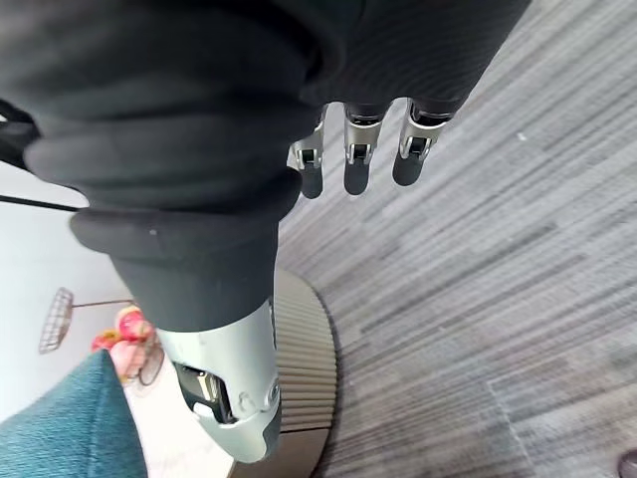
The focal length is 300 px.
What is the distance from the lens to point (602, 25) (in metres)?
0.569

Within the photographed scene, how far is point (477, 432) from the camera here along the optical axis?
502 millimetres

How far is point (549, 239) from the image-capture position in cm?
52.9

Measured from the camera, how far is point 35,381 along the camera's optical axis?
807 mm

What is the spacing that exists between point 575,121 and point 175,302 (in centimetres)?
76.5

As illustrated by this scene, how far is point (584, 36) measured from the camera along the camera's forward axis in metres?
0.588

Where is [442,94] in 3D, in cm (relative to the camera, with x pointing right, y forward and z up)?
(3.4, 7.8, 4.0)

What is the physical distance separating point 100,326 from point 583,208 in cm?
135.4

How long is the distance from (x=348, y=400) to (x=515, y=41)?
895 mm

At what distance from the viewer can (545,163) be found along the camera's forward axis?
57.1cm

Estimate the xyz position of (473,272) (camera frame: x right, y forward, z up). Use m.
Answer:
(0.320, 0.591, -0.042)

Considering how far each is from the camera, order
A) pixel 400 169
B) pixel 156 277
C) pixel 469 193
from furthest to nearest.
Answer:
pixel 469 193
pixel 400 169
pixel 156 277

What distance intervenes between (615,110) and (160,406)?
3.302 feet

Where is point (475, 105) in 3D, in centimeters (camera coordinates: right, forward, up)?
(38.9, 70.9, 34.4)

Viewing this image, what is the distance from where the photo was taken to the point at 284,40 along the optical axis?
4.2 centimetres

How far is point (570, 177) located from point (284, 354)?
2.132ft

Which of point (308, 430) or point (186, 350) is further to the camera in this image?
point (308, 430)

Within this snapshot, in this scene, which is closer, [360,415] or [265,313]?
[265,313]

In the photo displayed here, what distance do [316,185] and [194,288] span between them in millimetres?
105

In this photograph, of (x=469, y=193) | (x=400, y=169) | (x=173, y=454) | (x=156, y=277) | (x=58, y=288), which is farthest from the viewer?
(x=58, y=288)

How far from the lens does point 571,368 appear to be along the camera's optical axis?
456mm

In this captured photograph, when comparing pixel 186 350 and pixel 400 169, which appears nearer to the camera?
pixel 186 350

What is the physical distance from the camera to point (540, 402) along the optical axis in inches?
18.30
